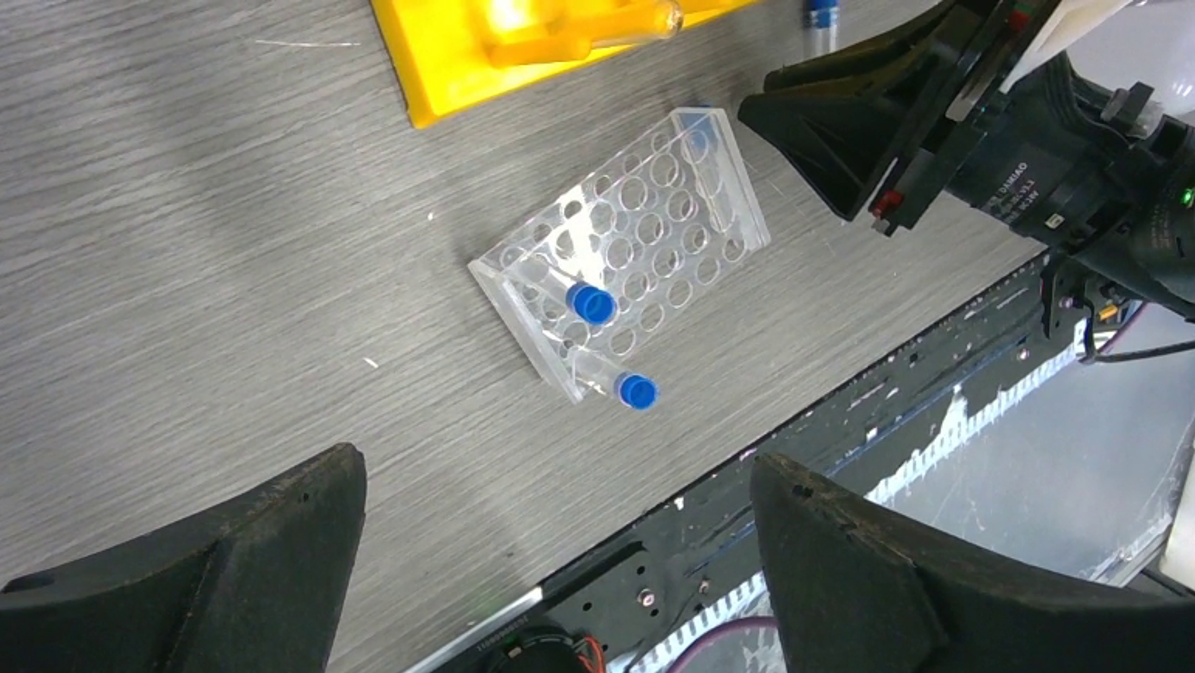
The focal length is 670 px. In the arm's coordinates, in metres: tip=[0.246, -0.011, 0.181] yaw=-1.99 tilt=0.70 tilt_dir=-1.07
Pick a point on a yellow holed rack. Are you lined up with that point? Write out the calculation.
Yellow holed rack: at (473, 47)
Where the gripper would land, going straight down: (381, 303)
Gap right in the image ≈ 0.041 m
Gap up in the image ≈ 0.102 m
Image right, in the arm's axes = (cos(yaw), sin(yaw)) = (cos(-1.99), sin(-1.99)) = (-0.407, -0.913)
Image up, in the arm's axes = (-sin(yaw), cos(yaw)) = (0.913, -0.407)
Move = gap right × image right + gap up × image up = 0.041 × (-0.407, -0.913) + 0.102 × (0.913, -0.407) = (0.076, -0.079) m
Goal = tip + move = (0.246, -0.011) + (0.076, -0.079) = (0.322, -0.090) m
Length of the move = √(0.076² + (-0.079)²) = 0.110 m
Lined up (within 0.02 m)? 0.110 ≥ 0.02, so no
